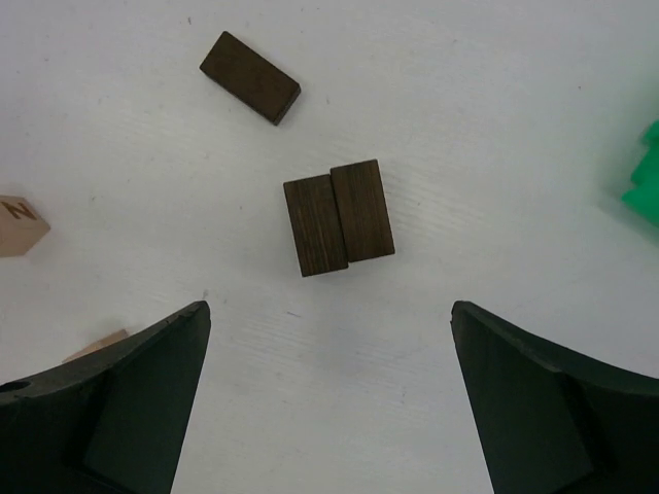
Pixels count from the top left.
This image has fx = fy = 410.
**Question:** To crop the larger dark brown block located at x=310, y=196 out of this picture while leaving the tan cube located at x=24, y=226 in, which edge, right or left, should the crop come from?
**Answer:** right

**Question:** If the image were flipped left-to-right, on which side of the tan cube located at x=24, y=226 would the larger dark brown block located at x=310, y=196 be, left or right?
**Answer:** left

